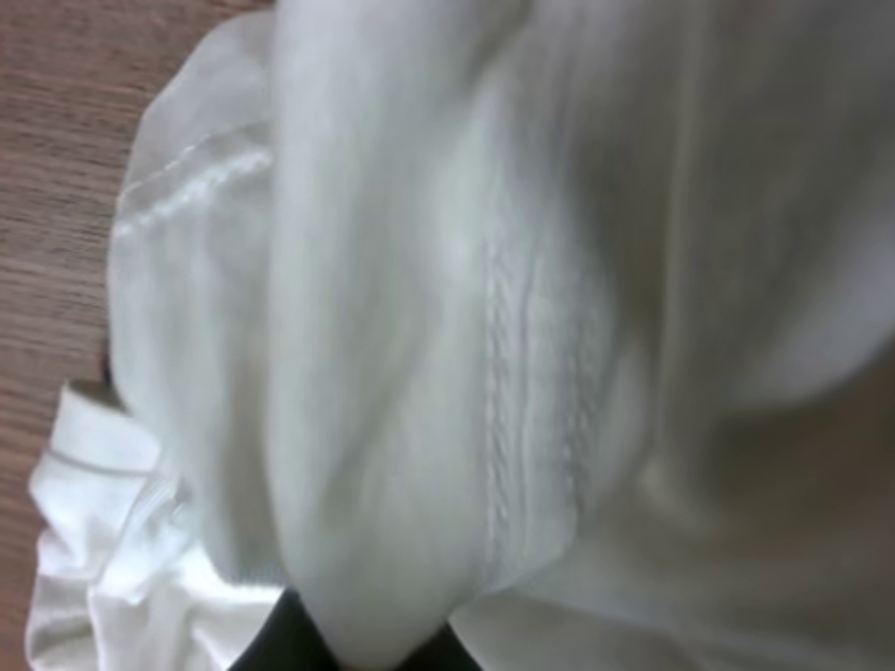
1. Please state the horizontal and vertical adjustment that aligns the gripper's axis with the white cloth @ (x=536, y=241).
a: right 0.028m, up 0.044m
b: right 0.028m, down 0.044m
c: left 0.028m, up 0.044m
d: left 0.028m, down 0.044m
a
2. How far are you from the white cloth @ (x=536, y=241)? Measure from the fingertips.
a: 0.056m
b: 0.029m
a
